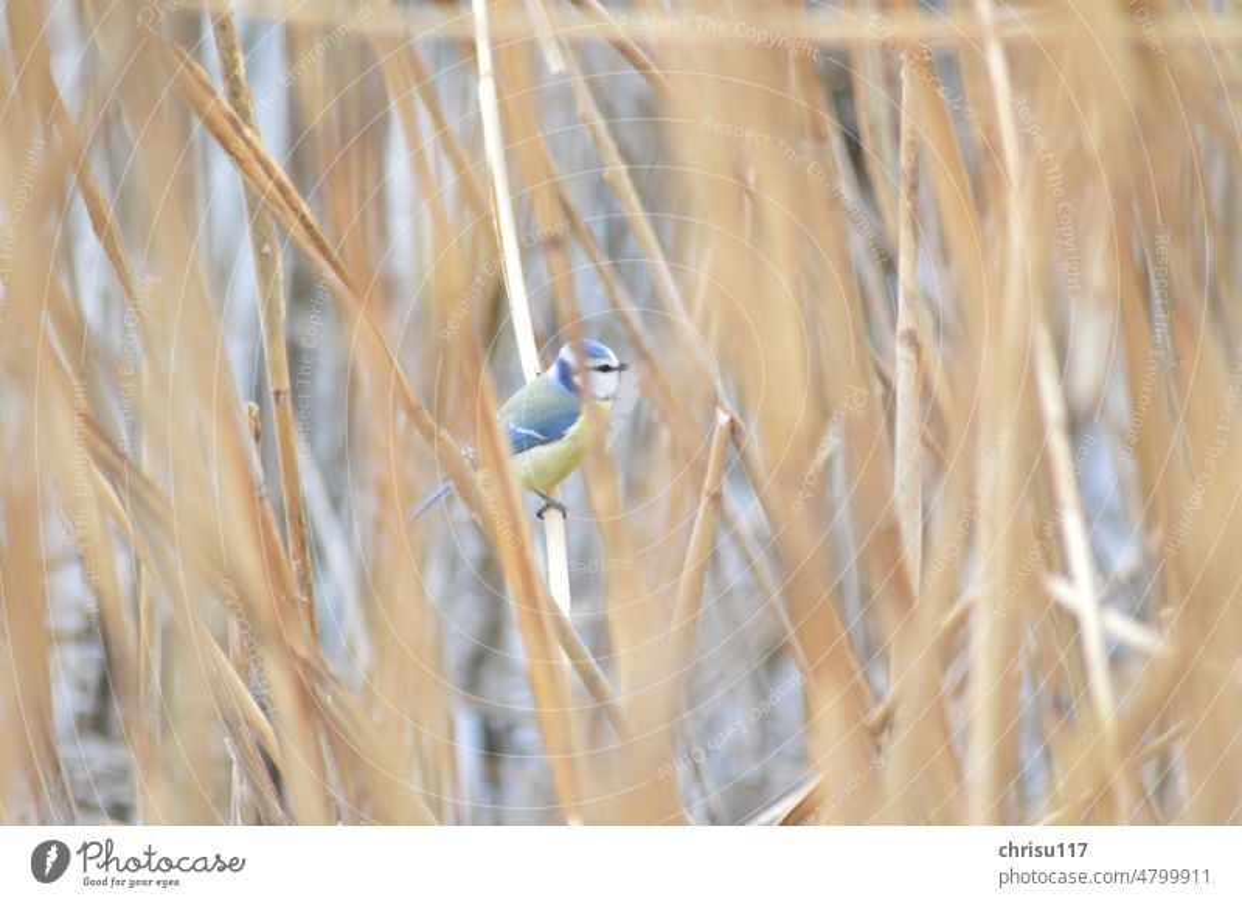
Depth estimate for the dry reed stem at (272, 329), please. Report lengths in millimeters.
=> Approximately 711 millimeters.
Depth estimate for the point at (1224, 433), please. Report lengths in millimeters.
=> Approximately 746 millimeters.
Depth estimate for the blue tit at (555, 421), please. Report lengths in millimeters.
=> Approximately 871 millimeters.
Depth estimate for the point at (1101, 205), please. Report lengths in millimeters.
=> Approximately 748 millimeters.
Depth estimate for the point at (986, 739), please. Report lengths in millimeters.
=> Approximately 688 millimeters.
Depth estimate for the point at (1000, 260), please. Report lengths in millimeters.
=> Approximately 738 millimeters.
